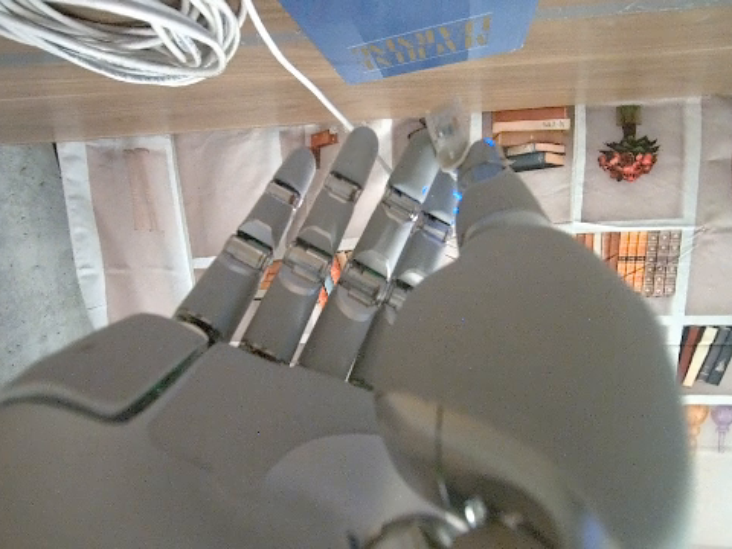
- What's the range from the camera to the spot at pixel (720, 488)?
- 685 mm
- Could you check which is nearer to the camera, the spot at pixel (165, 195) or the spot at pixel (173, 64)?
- the spot at pixel (173, 64)
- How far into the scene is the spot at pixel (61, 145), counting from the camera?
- 528 mm
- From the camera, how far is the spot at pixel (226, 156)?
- 566 mm
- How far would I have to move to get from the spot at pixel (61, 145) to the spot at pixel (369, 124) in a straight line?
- 509 mm
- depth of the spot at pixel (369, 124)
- 570 mm
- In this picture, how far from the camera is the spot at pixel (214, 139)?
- 560 mm
